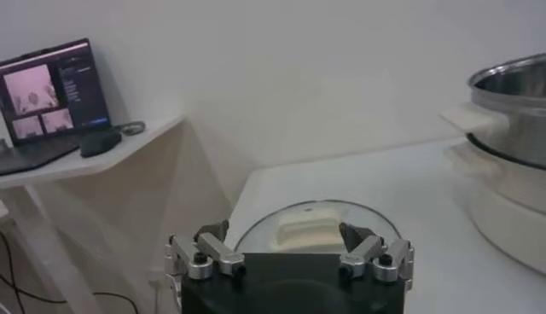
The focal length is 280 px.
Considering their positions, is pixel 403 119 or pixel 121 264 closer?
pixel 403 119

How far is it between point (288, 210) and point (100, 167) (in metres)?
0.377

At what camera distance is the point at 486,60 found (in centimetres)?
65.8

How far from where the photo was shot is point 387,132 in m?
0.752

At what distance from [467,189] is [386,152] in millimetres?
240

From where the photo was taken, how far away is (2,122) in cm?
90.8

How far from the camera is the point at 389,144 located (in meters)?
0.760

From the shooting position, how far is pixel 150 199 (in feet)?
3.199

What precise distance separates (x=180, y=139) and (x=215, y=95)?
187 millimetres

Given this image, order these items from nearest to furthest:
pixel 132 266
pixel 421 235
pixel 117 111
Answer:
pixel 421 235
pixel 117 111
pixel 132 266

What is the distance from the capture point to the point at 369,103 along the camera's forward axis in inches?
28.89

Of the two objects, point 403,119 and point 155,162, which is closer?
point 403,119

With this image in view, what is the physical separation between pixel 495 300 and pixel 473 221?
13.7 centimetres

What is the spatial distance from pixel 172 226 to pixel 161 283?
30.9 centimetres

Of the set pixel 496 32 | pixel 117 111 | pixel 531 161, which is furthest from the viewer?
pixel 117 111

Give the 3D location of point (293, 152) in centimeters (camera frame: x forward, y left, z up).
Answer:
(81.5, -5.7, 1.8)

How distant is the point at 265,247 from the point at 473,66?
643mm

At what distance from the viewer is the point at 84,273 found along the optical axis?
1.202 metres

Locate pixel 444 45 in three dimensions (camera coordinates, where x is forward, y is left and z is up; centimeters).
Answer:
(66.1, -40.4, 26.8)

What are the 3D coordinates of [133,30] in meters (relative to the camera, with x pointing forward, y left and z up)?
(0.763, 0.386, 0.351)

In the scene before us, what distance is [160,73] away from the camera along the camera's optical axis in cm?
79.7

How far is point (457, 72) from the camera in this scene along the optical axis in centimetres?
67.6

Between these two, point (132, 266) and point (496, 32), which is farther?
point (132, 266)
